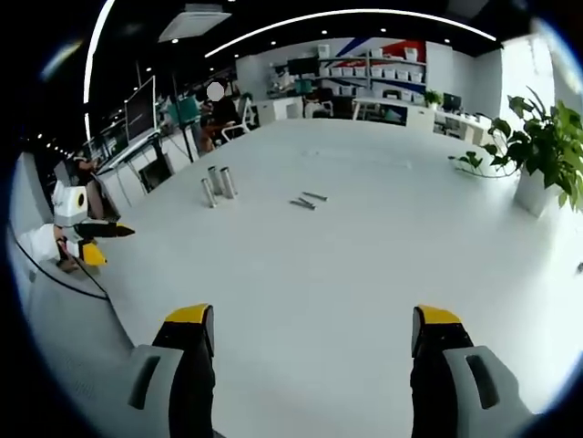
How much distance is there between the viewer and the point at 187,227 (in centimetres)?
32.3

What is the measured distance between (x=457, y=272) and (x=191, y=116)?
212.8 cm

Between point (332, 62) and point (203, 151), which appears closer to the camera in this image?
point (203, 151)

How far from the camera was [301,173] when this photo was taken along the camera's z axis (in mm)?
438

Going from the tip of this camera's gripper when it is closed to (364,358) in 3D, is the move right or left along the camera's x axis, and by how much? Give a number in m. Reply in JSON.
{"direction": "right", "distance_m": 0.054}

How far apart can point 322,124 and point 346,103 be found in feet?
13.42

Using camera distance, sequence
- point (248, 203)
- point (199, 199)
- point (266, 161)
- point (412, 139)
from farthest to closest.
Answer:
point (412, 139)
point (266, 161)
point (199, 199)
point (248, 203)

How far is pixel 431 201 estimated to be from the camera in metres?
0.32

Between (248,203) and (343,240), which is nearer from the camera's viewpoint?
(343,240)

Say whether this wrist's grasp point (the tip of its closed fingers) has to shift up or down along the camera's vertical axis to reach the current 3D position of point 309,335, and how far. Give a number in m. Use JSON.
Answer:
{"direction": "down", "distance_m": 0.049}

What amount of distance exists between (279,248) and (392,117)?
16.580 ft

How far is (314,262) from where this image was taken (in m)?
0.24

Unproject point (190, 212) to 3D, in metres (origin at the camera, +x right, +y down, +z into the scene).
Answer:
(-0.238, -0.024, 0.363)

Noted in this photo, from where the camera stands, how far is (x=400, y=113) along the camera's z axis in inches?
149.32

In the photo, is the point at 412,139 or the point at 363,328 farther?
the point at 412,139

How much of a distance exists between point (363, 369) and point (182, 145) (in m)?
2.34

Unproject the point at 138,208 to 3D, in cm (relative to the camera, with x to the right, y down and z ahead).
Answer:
(-49.2, -4.4, 42.2)

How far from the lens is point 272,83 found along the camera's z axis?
4.36 metres

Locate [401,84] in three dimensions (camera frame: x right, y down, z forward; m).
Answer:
(2.547, -3.587, 3.568)

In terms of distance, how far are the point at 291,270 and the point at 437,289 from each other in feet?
0.61

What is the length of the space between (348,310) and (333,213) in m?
0.17

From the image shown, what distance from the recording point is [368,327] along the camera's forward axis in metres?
0.17

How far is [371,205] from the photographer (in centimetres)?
32.2

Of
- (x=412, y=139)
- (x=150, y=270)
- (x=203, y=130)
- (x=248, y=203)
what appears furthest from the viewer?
(x=203, y=130)

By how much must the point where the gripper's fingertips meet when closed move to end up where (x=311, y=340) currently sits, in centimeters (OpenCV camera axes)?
(0.4, 5.3, 3.9)

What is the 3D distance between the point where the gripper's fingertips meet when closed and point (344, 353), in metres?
0.07

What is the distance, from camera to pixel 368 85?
13.121 ft
